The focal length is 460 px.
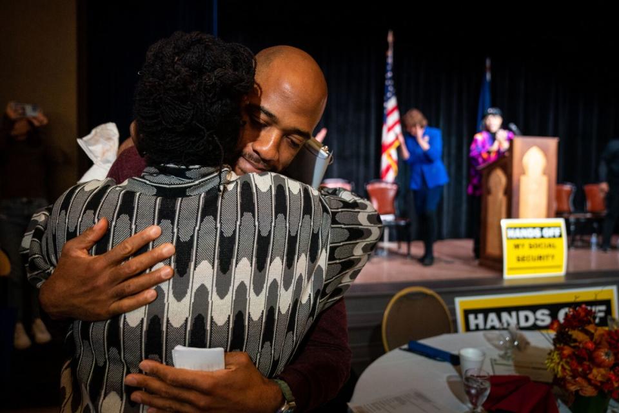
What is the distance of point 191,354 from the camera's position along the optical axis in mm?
722

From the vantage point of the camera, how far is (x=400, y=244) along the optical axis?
6512mm

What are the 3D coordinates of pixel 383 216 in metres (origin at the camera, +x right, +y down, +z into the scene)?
(0.93, 0.13, 5.80)

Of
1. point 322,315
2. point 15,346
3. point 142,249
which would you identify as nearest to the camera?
point 142,249

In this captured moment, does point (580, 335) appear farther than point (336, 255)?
Yes

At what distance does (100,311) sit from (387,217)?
5229mm

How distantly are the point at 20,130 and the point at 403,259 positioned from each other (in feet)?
13.4

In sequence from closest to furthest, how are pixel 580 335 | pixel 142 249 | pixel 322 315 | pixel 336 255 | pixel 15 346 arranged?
pixel 142 249 → pixel 336 255 → pixel 322 315 → pixel 580 335 → pixel 15 346

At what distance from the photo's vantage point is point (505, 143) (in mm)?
5328

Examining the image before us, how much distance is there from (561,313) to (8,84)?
4477 mm

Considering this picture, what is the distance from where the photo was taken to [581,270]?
14.4 feet

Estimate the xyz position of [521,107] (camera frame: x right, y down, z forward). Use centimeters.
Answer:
(402, -188, 875)

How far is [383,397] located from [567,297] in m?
2.51

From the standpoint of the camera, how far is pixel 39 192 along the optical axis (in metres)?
3.42

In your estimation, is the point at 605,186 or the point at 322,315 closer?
the point at 322,315

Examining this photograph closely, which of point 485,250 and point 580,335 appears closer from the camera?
point 580,335

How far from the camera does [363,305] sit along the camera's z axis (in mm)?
3336

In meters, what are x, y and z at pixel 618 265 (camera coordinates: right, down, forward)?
(3.40, 0.65, 5.07)

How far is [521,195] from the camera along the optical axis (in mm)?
4418

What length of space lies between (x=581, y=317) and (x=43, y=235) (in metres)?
1.38

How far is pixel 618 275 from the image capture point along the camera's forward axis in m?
4.00

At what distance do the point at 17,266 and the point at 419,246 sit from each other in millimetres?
5296

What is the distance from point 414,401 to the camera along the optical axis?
142cm
